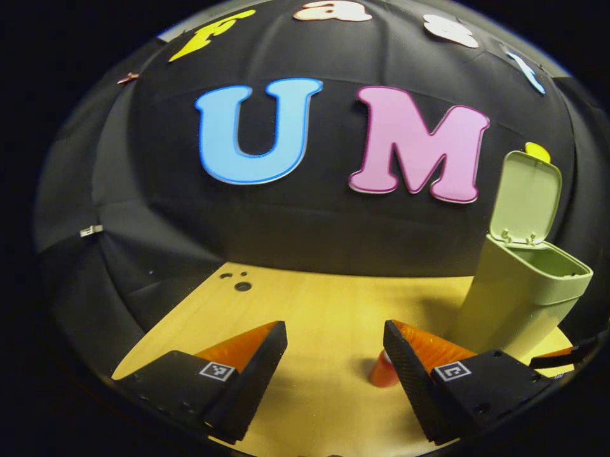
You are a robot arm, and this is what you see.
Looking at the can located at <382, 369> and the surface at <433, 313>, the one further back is the surface at <433, 313>.
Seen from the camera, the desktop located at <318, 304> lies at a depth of 503 mm.
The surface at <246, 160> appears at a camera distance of 479 mm.
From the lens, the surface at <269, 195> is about 525 mm away.
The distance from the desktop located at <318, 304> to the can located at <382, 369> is 298 mm.
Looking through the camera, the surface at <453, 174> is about 395 mm away.
